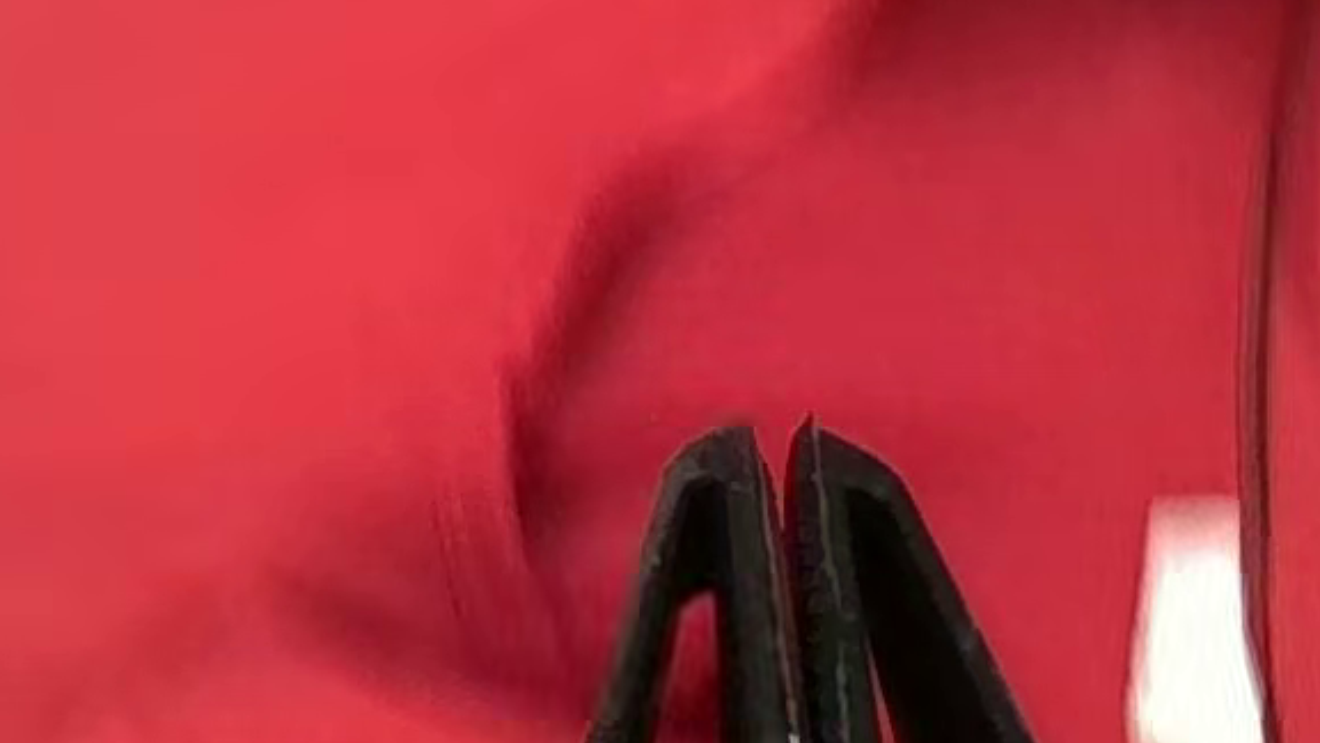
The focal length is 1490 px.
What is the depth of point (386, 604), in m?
0.20
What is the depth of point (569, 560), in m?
0.19
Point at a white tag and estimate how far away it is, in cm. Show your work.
Position in the image: (1201, 668)
Edges: (1131, 679), (1257, 667)
Size in the image = √((1257 − 1131)² + (679 − 667)²) = 127 px
Physical size ≈ 1.5 cm
Distance from the camera = focal length × physical size / size in the image = 1490 × 1.5 / 127 = 17.6 cm
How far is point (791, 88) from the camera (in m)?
0.18
